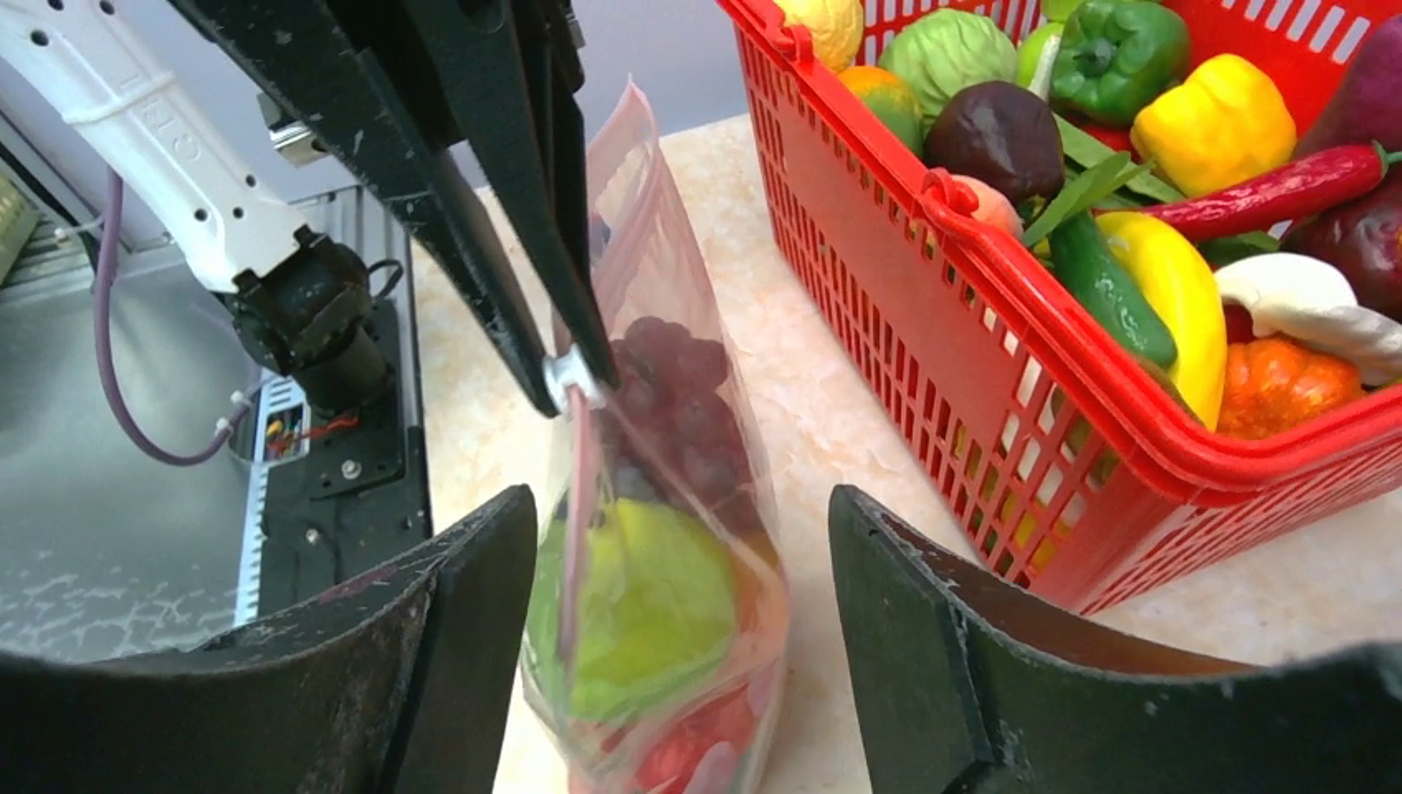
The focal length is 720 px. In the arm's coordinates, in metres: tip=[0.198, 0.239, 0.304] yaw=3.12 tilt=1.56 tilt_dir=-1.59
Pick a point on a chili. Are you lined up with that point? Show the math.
Chili: at (1341, 172)
Going straight down, the gripper lands: below the picture
Offset right in the picture: about 0.308 m
Offset up in the picture: about 0.226 m
Picture right, in the arm's axes = (cos(yaw), sin(yaw)) = (cos(3.12), sin(3.12)) = (-1.000, 0.022)
Picture up, in the arm's axes = (-sin(yaw), cos(yaw)) = (-0.022, -1.000)
Move = offset right * picture right + offset up * picture up = 0.308 * (-1.000, 0.022) + 0.226 * (-0.022, -1.000) = (-0.313, -0.219) m
Goal = tip + move = (0.198, 0.239) + (-0.313, -0.219) = (-0.115, 0.020) m
Distance to move = sqrt((-0.313)^2 + (-0.219)^2) = 0.382 m
Lined up (within 0.02 m)? 0.382 >= 0.02, so no
